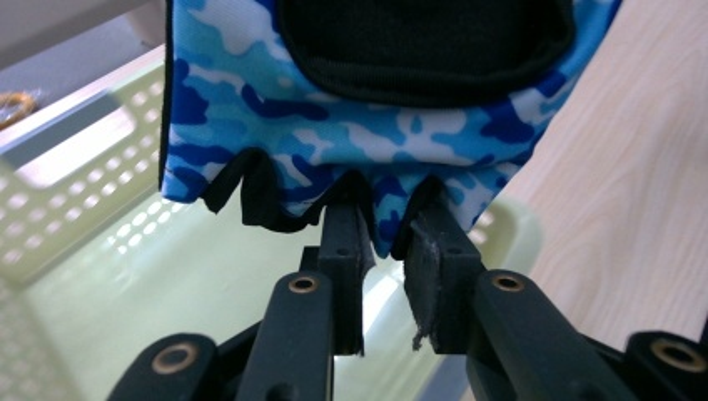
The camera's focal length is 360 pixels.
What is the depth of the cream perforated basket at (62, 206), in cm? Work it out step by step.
Real span ≈ 8.6 cm
Opposite edges: (57, 119), (109, 222)
Span in pixels = √((109 − 57)² + (222 − 119)²) = 115 px
Depth = focal length × real span ÷ span in pixels = 360 × 8.6 ÷ 115 = 26.9 cm
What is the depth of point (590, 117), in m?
0.306
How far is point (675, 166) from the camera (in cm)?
26.5
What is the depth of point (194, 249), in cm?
26.6
